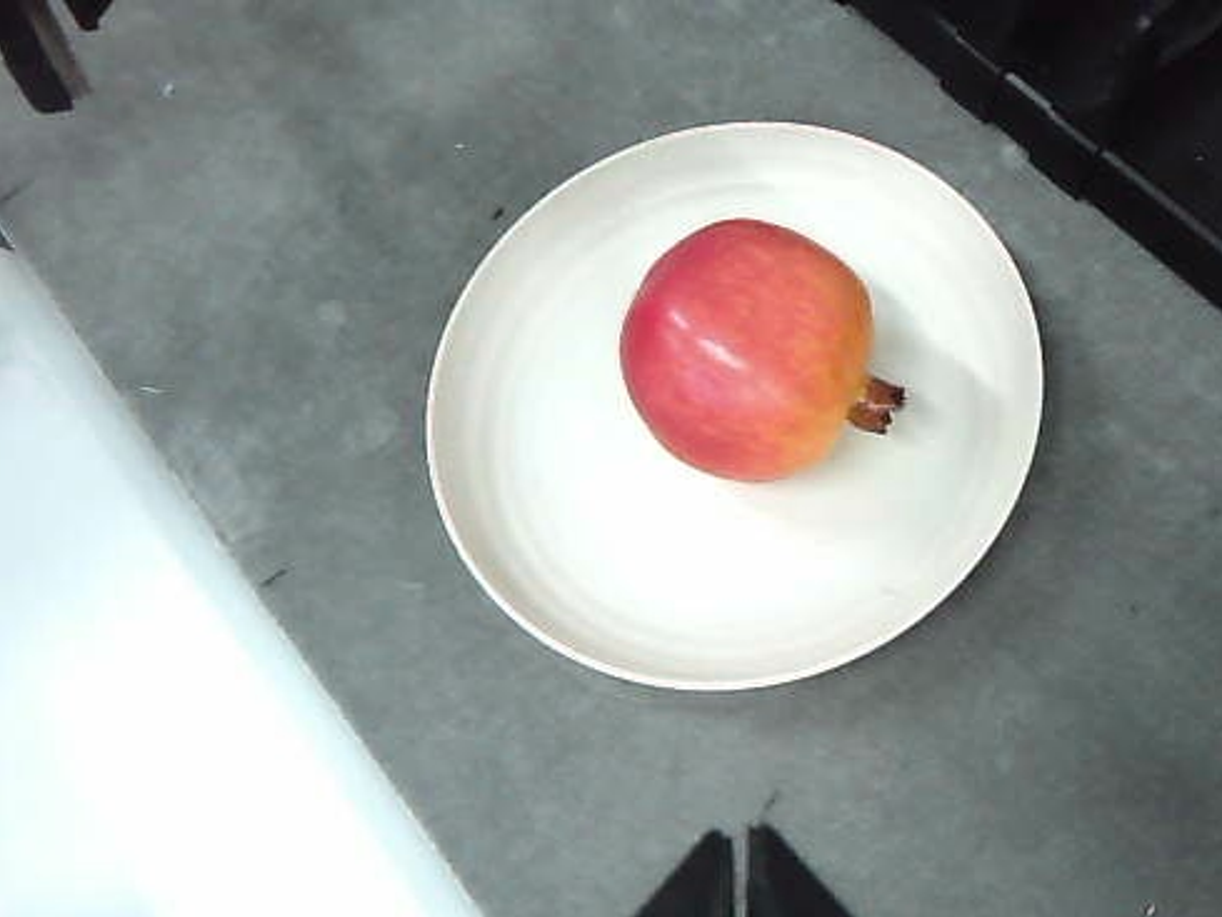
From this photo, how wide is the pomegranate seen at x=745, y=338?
0.074 m

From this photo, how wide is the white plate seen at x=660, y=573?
0.198 m

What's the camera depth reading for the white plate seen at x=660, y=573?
0.374 m

